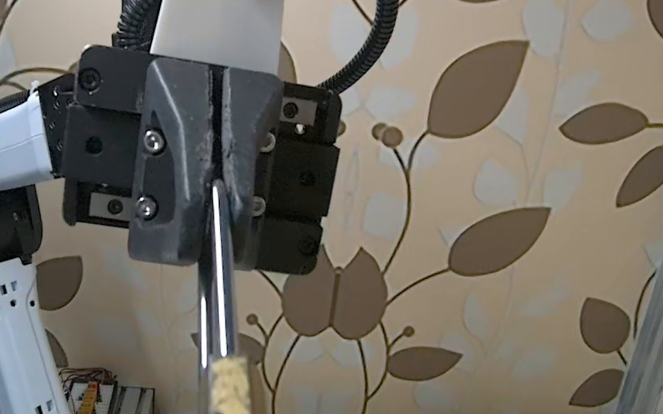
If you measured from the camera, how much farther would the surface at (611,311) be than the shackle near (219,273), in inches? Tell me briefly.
Approximately 30.4 inches.
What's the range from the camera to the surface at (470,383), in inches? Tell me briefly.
35.1 inches.
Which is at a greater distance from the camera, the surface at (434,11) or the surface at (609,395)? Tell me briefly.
The farther one is the surface at (609,395).
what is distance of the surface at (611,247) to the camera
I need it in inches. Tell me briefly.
Roughly 33.7 inches from the viewpoint.
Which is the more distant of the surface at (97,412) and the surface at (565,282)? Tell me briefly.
The surface at (565,282), by depth.
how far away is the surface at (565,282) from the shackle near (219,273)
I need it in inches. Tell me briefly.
approx 32.6 inches
